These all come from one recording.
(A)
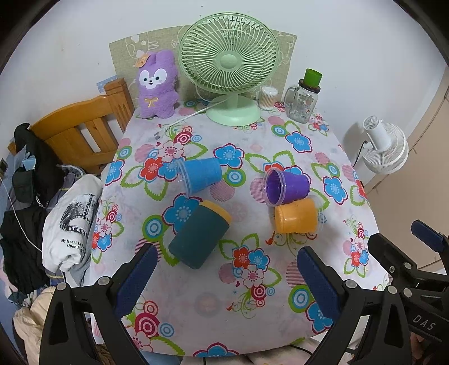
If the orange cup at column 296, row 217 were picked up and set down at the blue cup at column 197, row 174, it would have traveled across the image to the left.
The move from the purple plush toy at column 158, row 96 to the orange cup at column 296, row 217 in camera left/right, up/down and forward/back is 33.8 cm to the right, 34.3 cm down and 14.4 cm back.
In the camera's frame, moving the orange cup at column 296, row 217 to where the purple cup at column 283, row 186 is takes 2.2 cm to the left, 5.6 cm up and 1.8 cm forward.
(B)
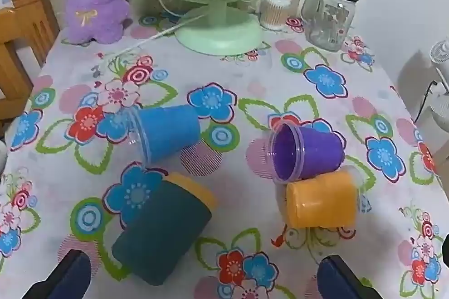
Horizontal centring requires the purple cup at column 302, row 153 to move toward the left.
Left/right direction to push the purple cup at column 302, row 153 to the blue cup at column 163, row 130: left.
